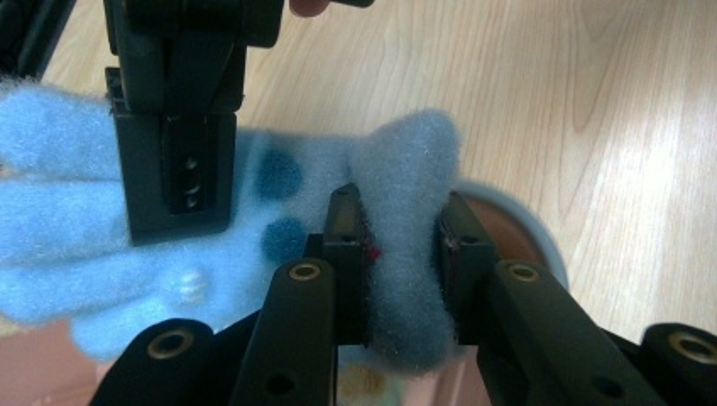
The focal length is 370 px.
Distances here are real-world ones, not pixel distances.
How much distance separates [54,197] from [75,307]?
3.3 cm

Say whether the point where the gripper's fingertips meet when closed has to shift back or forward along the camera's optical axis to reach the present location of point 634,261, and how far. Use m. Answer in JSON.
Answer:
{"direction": "forward", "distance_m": 0.071}

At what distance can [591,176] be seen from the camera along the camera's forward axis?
0.653 feet

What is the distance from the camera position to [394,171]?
8.9cm

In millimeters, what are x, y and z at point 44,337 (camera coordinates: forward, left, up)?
(221, 190, -81)

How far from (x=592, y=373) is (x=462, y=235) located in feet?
0.10

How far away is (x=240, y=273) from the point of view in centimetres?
10.5

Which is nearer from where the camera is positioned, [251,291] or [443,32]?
[251,291]

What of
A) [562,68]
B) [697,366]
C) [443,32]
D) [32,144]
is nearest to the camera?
[697,366]

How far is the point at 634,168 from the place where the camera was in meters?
0.19

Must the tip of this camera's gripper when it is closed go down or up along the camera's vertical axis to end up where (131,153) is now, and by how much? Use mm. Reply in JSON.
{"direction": "up", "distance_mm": 18}

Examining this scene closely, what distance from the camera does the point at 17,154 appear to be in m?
0.08

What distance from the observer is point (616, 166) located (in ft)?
0.65

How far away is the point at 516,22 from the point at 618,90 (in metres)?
0.07

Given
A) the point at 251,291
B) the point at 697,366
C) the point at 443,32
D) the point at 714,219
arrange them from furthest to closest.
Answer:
the point at 443,32
the point at 714,219
the point at 251,291
the point at 697,366

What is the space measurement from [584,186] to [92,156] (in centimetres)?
21.7

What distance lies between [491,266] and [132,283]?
95 millimetres

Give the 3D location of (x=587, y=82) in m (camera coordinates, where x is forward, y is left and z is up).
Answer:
(0.211, -0.133, 0.070)

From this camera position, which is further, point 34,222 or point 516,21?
point 516,21

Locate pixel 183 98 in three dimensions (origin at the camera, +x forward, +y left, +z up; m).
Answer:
(0.075, 0.036, 0.021)

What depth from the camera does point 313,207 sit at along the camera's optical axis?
0.327ft

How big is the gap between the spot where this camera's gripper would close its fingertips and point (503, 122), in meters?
0.14

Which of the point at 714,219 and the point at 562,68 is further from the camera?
the point at 562,68

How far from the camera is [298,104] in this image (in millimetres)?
266

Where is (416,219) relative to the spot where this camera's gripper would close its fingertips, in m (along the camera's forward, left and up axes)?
(-0.029, -0.004, 0.004)

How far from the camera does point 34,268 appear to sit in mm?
91

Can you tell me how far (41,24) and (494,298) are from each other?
1.26m
